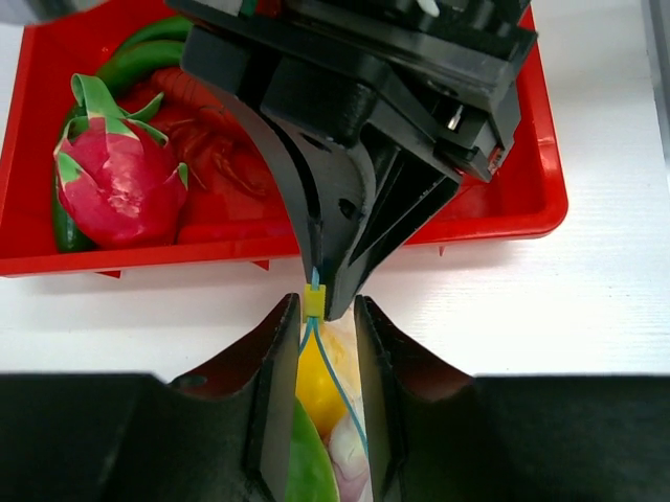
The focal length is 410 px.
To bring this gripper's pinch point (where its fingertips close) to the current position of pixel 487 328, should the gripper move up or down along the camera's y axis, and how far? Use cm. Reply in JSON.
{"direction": "down", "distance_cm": 3.8}

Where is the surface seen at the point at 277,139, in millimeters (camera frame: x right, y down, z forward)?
(-16, -31, 111)

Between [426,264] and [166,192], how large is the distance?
0.712 feet

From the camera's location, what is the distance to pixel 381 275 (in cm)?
34.1

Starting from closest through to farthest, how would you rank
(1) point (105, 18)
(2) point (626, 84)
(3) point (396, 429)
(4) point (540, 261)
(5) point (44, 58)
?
1. (3) point (396, 429)
2. (4) point (540, 261)
3. (2) point (626, 84)
4. (5) point (44, 58)
5. (1) point (105, 18)

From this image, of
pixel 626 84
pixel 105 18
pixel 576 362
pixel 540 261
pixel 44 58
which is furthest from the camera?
pixel 105 18

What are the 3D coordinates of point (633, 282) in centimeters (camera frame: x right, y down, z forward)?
(22.6, 2.1, 30.6)

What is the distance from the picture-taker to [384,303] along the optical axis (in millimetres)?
335

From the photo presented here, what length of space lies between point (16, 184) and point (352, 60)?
0.38 metres

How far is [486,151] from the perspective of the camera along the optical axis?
4.95 inches

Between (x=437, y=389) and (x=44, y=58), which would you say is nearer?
(x=437, y=389)

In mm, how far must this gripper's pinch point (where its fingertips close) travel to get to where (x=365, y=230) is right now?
31

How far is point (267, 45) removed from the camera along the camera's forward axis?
83mm

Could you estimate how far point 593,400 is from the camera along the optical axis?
0.03 metres

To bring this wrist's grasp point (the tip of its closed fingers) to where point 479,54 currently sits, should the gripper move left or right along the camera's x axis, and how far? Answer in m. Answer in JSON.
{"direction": "right", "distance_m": 0.027}

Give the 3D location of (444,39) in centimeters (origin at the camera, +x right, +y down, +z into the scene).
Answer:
(1.9, -3.9, 7.3)

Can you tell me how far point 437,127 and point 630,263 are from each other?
11.34 inches

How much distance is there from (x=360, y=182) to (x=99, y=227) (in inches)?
10.86

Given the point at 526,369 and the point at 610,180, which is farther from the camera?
the point at 610,180

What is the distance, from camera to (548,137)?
0.864ft

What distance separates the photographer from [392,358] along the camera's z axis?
0.09 m

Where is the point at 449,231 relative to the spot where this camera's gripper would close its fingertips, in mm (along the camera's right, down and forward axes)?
(74, -34, 112)

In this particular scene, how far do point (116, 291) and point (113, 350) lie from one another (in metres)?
0.06

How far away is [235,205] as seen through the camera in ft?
1.22

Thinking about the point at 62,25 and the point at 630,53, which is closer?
the point at 630,53

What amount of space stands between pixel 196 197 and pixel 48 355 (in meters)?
0.20

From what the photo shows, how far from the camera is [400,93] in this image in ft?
0.27
